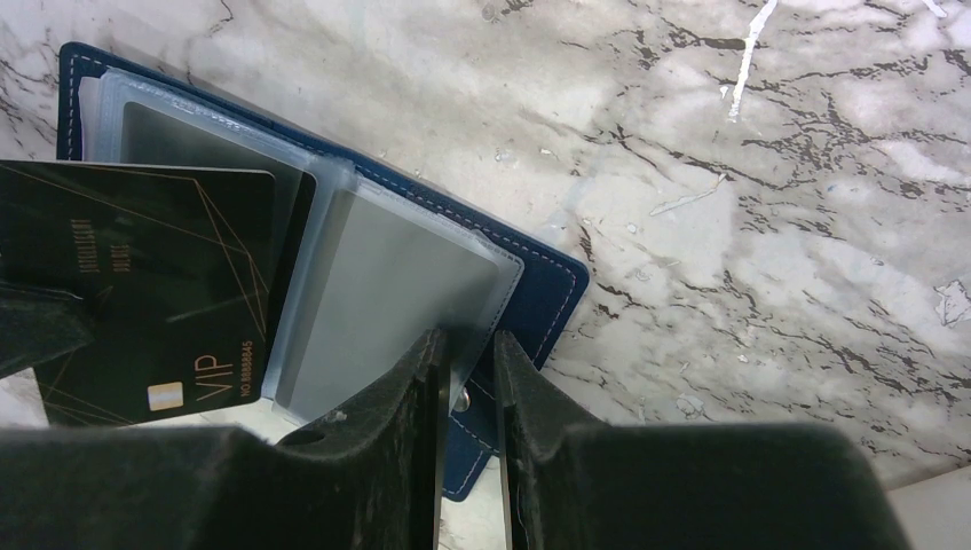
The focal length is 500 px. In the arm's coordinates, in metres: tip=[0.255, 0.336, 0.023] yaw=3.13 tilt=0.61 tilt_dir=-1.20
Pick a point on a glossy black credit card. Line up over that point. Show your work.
Glossy black credit card: at (147, 237)
Spot straight below the gripper: (473, 336)
Error right in the image ≈ -0.073 m
Error up in the image ≈ 0.036 m
Image right, in the arm's axes = (cos(yaw), sin(yaw)) = (cos(3.13), sin(3.13)) = (-1.000, 0.012)
Image up, in the arm's axes = (-sin(yaw), cos(yaw)) = (-0.012, -1.000)
Move = error right × image right + error up × image up = -0.073 × (-1.000, 0.012) + 0.036 × (-0.012, -1.000) = (0.073, -0.037) m
Target = tip + move = (0.255, 0.336) + (0.073, -0.037) = (0.328, 0.299) m
Length of the move = √(0.073² + (-0.037)²) = 0.082 m
Lined up to begin with (within 0.02 m)? 0.082 ≥ 0.02, so no
